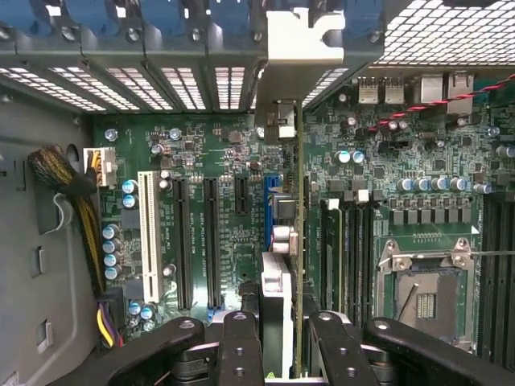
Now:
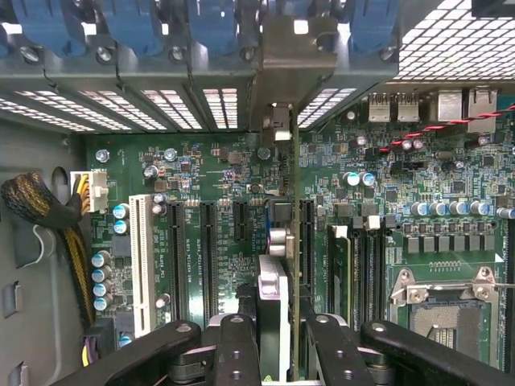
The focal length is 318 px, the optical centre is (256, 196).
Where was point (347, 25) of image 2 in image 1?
[341, 12]
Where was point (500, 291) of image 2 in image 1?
[476, 259]
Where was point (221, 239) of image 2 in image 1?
[223, 213]
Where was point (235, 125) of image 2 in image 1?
[236, 106]
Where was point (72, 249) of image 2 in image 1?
[85, 221]
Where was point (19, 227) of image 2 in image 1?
[42, 197]
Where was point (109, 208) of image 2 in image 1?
[117, 184]
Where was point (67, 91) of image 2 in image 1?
[96, 68]
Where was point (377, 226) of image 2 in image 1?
[366, 199]
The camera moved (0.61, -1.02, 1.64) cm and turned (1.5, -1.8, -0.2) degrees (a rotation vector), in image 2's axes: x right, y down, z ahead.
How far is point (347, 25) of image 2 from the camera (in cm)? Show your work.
Match in image 1: (341, 12)
Lens distortion: small
Corrected for the turn = (341, 12) rotated by (-1.5, 1.8, 0.2) degrees = (351, 22)
Shift in x = 351 - 347 = 4 px, too small to triangulate
Estimated depth ≈ 8.9 cm
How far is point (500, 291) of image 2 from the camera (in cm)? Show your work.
Match in image 1: (476, 259)
Lens distortion: small
Corrected for the turn = (476, 259) rotated by (-1.5, 1.8, 0.2) degrees = (492, 270)
Shift in y = 270 - 291 = -21 px
Pixels from centre = 270 - 196 = 74 px
Depth = (focal length · move down - pixels from centre · move ahead) / shift = (318 · (-1.02) - 74 · 1.64) / (-21) = (-324.36 - 121.36) / (-21) = -445.72 / (-21) = 21.2 cm
